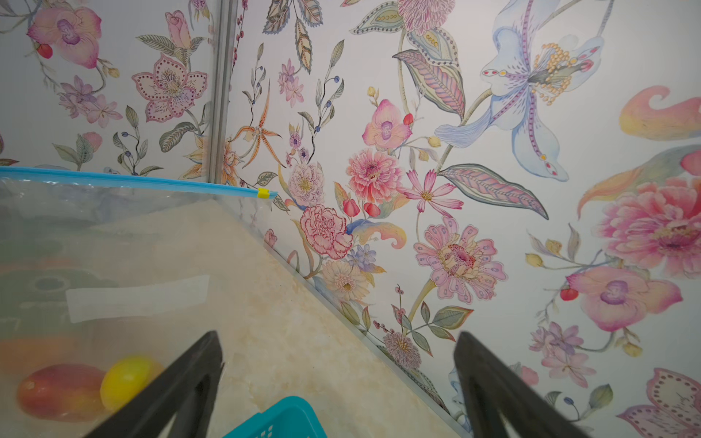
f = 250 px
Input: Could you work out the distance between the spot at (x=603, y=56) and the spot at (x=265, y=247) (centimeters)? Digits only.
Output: 74.7
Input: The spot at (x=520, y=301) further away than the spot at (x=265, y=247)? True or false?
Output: False.
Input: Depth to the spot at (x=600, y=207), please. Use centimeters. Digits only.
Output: 33.2
